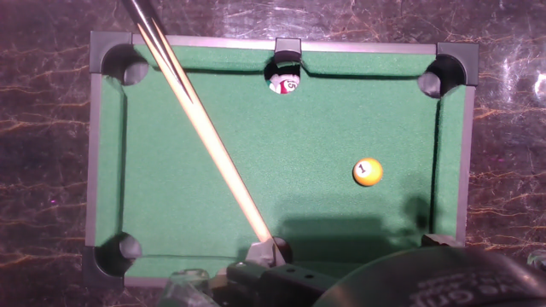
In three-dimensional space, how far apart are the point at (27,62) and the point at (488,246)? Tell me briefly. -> Straight line: 542 millimetres.
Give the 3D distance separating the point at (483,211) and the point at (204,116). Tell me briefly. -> About 313 millimetres.
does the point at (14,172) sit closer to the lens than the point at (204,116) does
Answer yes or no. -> No
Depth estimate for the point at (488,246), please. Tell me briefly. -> I'd say 422 millimetres.
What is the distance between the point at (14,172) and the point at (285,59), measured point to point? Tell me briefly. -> Best guess: 324 millimetres.
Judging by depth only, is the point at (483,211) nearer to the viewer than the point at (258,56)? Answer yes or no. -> No
